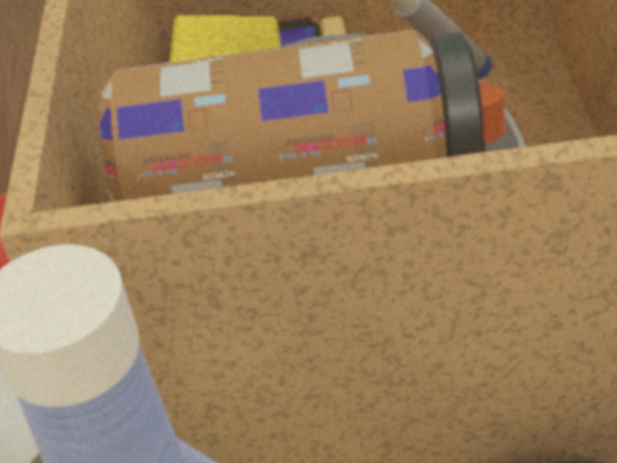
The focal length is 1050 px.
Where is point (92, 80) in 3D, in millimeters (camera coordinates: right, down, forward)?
(-101, -71, 491)

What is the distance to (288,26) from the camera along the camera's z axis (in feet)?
2.263

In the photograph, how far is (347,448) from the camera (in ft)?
1.464

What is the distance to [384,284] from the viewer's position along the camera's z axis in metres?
0.380

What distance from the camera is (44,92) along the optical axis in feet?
1.349

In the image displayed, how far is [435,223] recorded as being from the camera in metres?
0.362

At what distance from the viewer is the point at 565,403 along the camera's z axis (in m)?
0.435

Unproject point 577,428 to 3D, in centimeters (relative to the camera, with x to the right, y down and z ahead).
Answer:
(11.3, 8.3, 44.7)

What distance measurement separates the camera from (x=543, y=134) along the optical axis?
2.299 feet

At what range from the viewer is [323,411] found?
0.428 m

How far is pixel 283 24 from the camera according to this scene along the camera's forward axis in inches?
27.26
